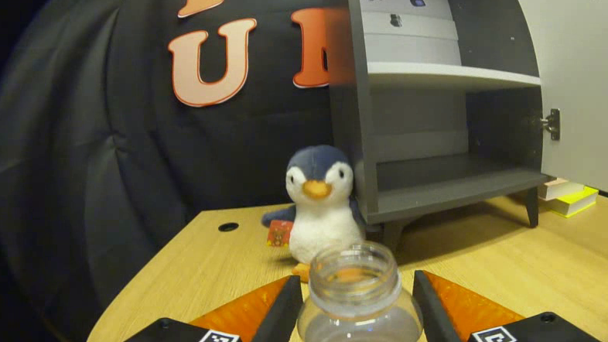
Operator: distance camera pixel (450, 319)
In cm, please. No need to be exact.
Robot: approximately 8 centimeters
Operator: Checking: how far is pixel (240, 246) from my camera right now, in cm? No need to be exact.
Robot: approximately 51 centimeters
Operator: Please verify whether the lens is less than 5 centimeters from pixel (453, 323). Reply YES or NO.
Robot: NO
Operator: What depth does the camera see pixel (512, 227) at, in cm? No need to be exact.
Robot: approximately 36 centimeters
Operator: distance camera pixel (353, 47)
In cm, please. No need to be exact.
Robot: approximately 26 centimeters
